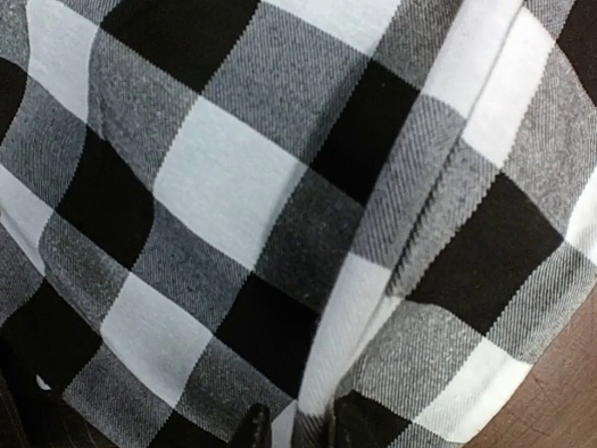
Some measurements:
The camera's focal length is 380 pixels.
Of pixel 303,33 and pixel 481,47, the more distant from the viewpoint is pixel 303,33.
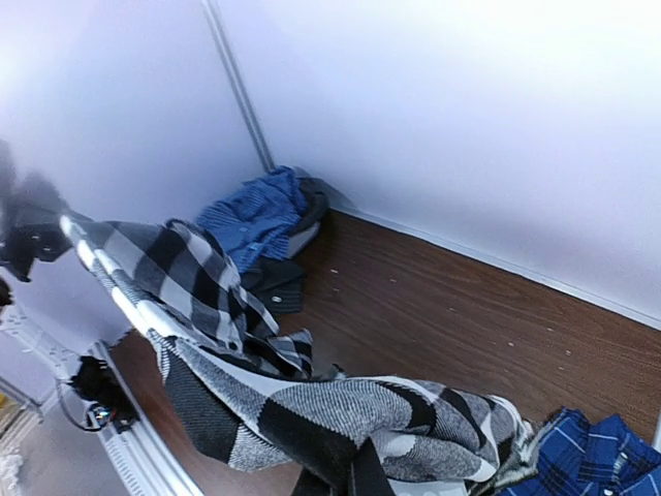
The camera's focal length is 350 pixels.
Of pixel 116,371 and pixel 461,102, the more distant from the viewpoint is pixel 116,371.
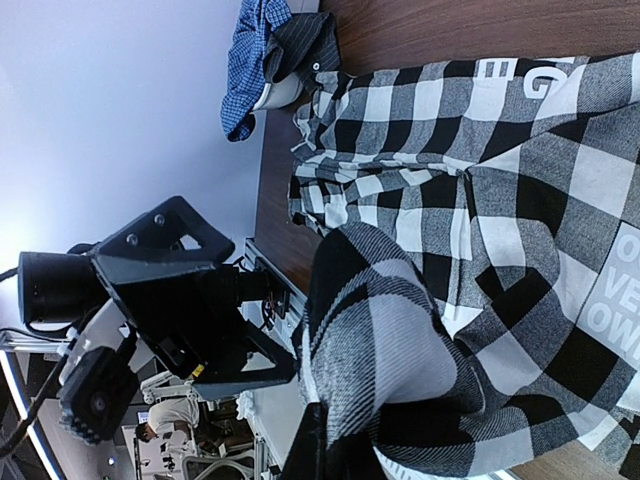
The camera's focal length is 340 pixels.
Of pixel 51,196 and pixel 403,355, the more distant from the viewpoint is pixel 51,196.
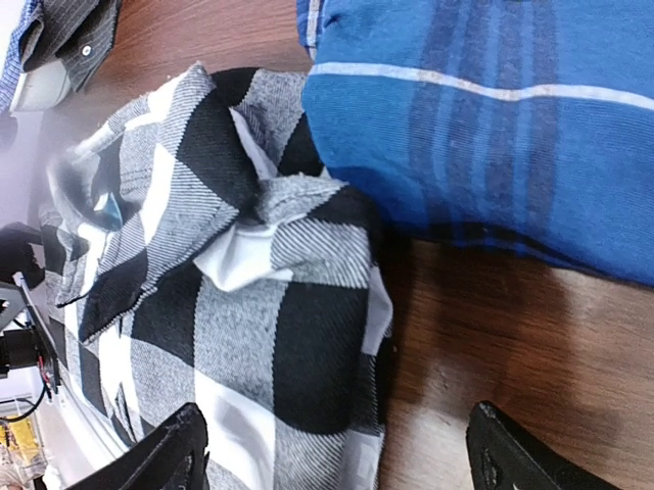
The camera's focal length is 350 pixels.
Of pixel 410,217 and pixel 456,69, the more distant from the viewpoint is pixel 410,217.
